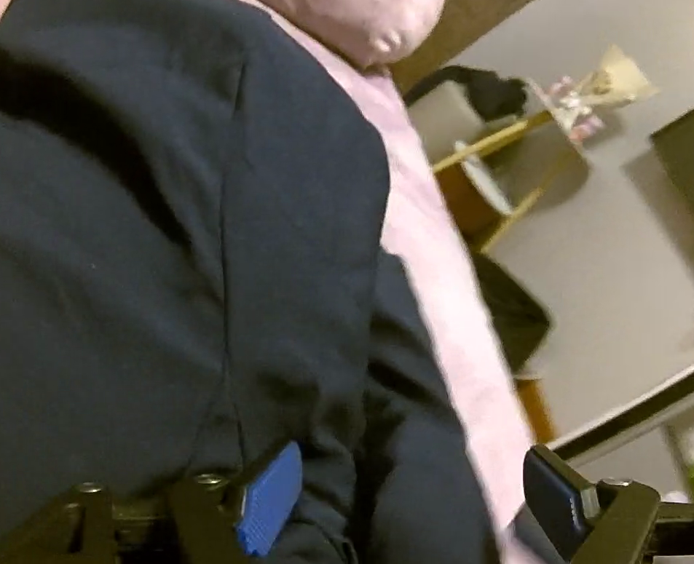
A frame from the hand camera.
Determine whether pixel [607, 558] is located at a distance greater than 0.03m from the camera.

yes

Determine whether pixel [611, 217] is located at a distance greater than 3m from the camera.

no

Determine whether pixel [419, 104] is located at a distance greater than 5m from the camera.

no

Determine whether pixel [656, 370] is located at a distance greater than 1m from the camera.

yes

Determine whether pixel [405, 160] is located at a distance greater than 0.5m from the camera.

yes

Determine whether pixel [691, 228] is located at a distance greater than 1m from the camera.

yes

